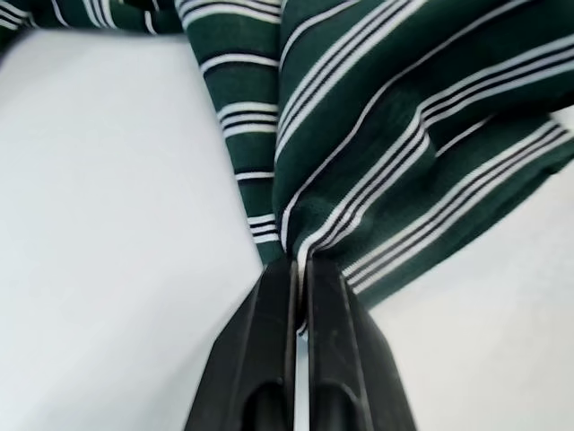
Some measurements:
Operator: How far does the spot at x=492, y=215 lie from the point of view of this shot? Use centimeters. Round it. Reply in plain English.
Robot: Along the camera's viewing axis, the spot at x=492, y=215 is 9 centimeters out.
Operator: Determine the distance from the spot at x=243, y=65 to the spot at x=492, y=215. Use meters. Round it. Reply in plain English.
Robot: The real-world distance between the spot at x=243, y=65 and the spot at x=492, y=215 is approximately 0.10 meters.
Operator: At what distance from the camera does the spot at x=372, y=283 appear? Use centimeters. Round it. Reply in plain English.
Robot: The spot at x=372, y=283 lies at roughly 9 centimeters from the camera.
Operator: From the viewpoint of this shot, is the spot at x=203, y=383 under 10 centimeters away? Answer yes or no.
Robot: Yes.
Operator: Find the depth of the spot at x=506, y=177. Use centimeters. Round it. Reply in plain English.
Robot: The camera sees the spot at x=506, y=177 at a depth of 9 centimeters.
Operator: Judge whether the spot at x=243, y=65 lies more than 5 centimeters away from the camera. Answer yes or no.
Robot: Yes.
